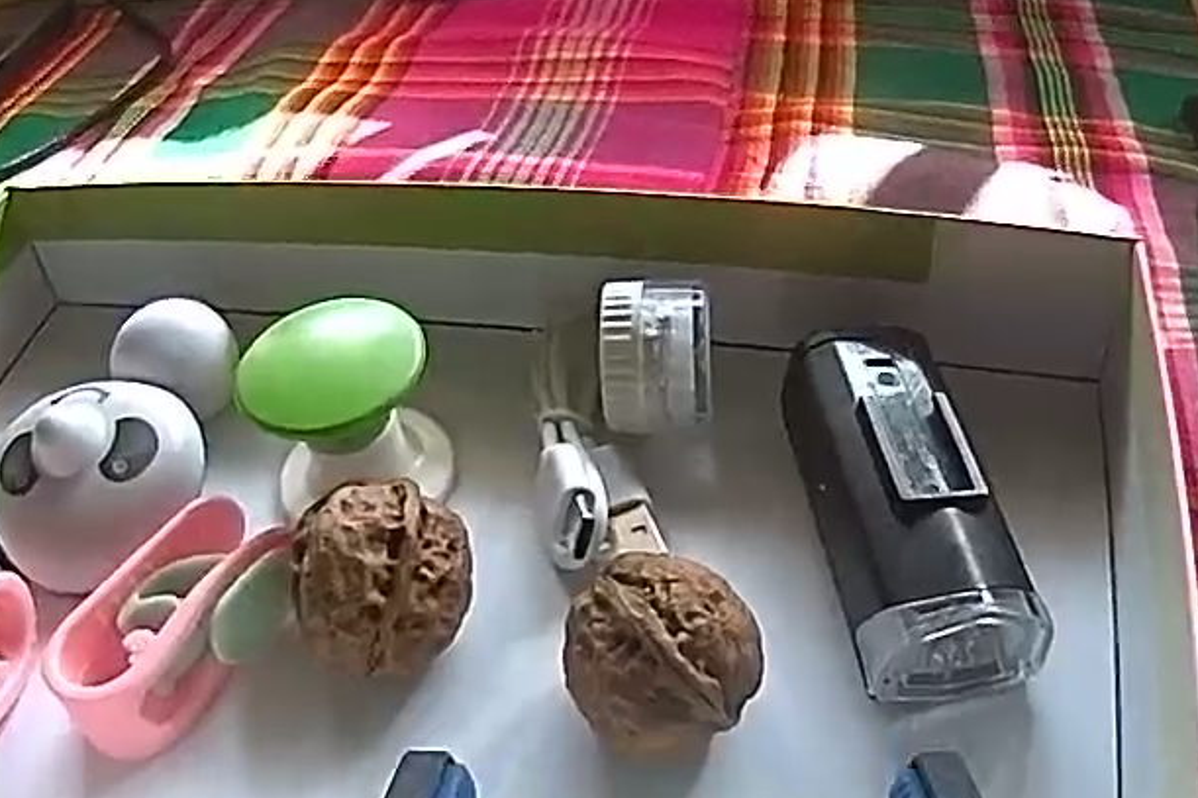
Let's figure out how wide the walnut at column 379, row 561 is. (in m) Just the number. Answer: 0.027
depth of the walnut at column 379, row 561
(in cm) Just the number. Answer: 17.5
